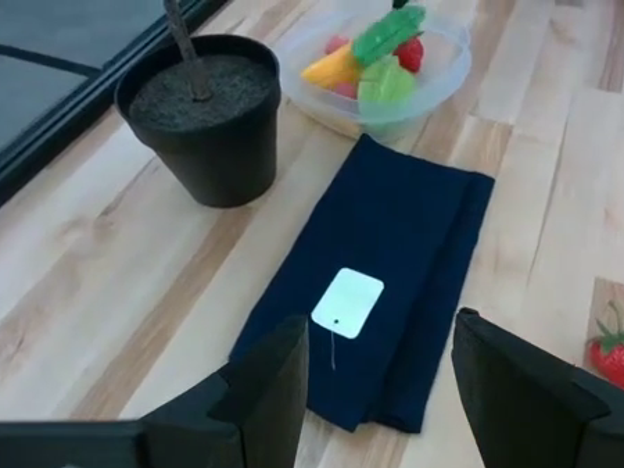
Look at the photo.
Find the left/right offset of the red strawberry at pixel (409,50) relative to the tips of the gripper.
Answer: It comes to 6.4 cm right.
Ignoring left-right and up-down, how far ahead of the fingers along the gripper's axis is the red strawberry at pixel (409,50)?
Answer: Around 40.2 cm forward.
Estimate the vertical offset, in the gripper's frame, from the end-effector axis to the red strawberry at pixel (409,50).
Answer: Just 9.5 cm up.
